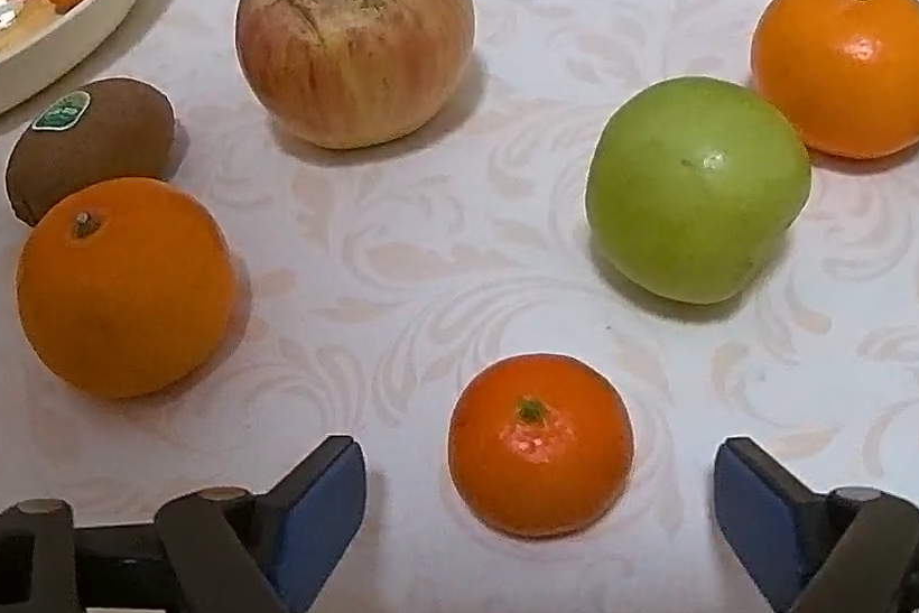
**Give me the depth of the small mandarin. A rough figure will do.**
0.14 metres

**How wide must the gripper open to fit around the small mandarin? A rough figure will do.**
0.03 metres

